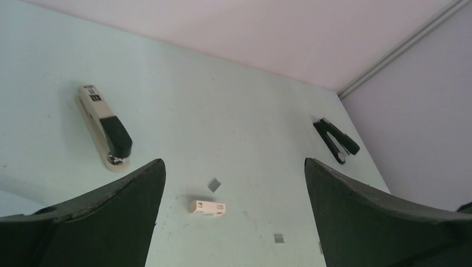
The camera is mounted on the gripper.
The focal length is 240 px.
1. Lateral shift needed to align the end effector with the stapler at pixel (108, 133)?
0.18 metres to the left.
2. Project the fingertip-to-stapler at pixel (108, 133) vector onto the approach axis: how long is it?
Roughly 0.14 metres.
